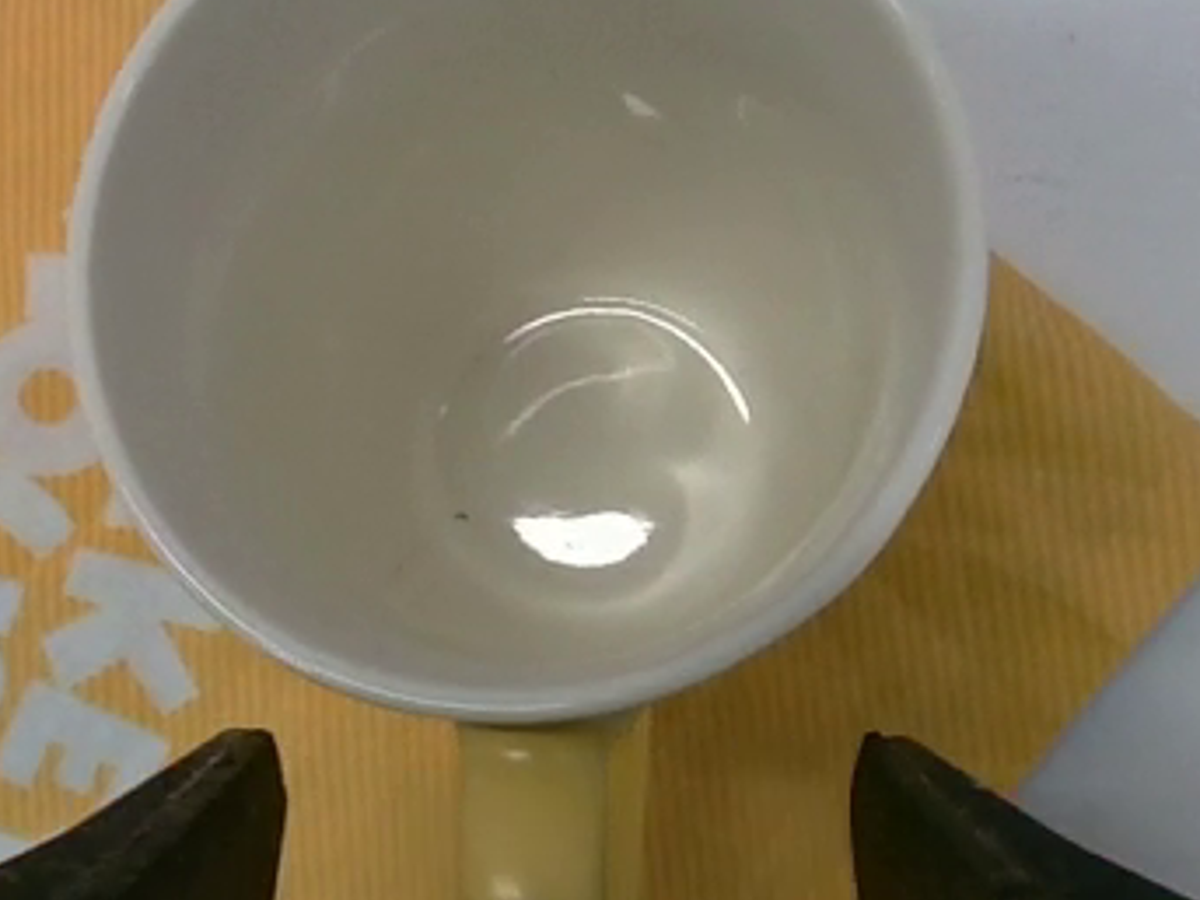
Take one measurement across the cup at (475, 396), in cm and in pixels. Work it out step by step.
Physical size ≈ 7.5 cm
Edges: (83, 182), (839, 594)
Size in the image = sqrt((839 - 83)^2 + (594 - 182)^2) = 861 px
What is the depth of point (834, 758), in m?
0.206
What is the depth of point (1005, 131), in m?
0.214
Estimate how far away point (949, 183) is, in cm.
11.8
